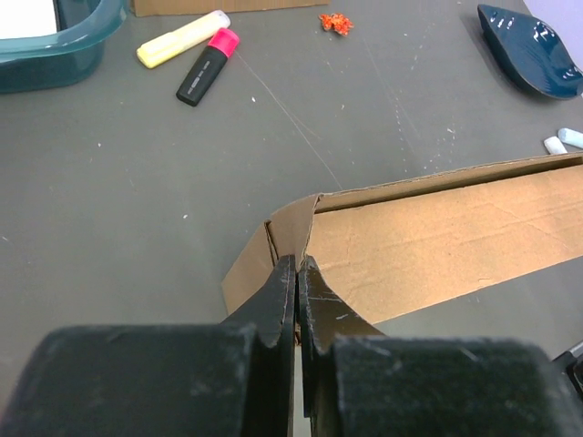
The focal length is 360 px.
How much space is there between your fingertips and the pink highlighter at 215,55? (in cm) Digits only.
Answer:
32.9
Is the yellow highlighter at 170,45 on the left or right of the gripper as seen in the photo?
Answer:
left
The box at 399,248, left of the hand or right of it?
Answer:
right
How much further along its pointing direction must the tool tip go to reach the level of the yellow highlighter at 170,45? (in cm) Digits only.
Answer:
30.7
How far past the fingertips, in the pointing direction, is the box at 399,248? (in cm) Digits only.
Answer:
2.9
